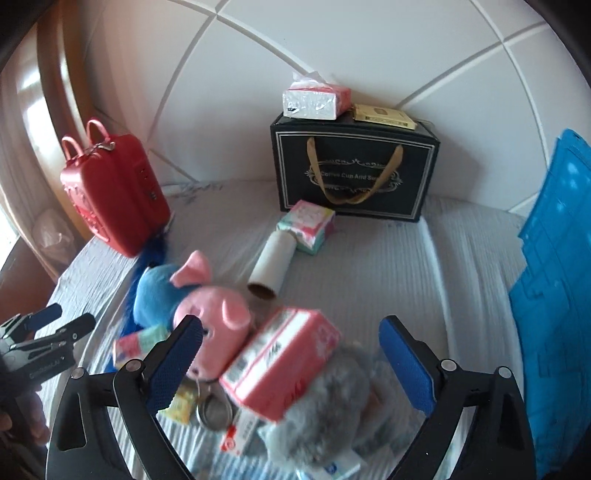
1. I'd like to know the width of the cardboard tube.
A. 2.0 cm
B. 4.4 cm
C. 1.3 cm
D. 3.0 cm
B. 4.4 cm
2. What is the longest dimension of the cardboard tube?
A. 5.3 cm
B. 10.8 cm
B. 10.8 cm
3. dist the grey plush at (325, 417) to the pig plush at (214, 314)?
A. 15.0 cm
B. 9.6 cm
A. 15.0 cm
4. Which sits in front relative to the camera, the grey plush at (325, 417) or the pastel pack at (308, 225)?
A. the grey plush
B. the pastel pack
A. the grey plush
5. I'd like to know the distance between the pastel pack at (308, 225) and the pink tissue pack at (284, 365).
A. 8.9 cm
B. 22.0 cm
C. 14.0 cm
D. 5.7 cm
B. 22.0 cm
6. Which one is less deep in the scene, the pig plush at (214, 314) or the black gift box?
A. the pig plush
B. the black gift box
A. the pig plush
